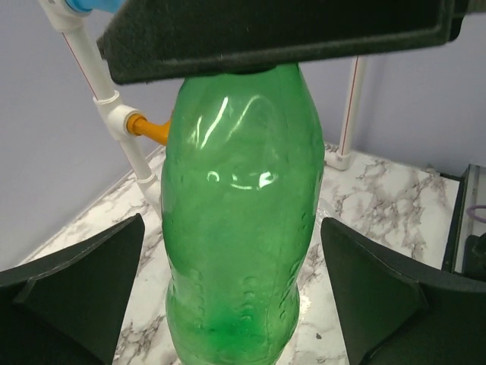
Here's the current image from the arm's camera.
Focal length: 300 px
the green bottle seen at (241, 174) depth (from camera):
10 cm
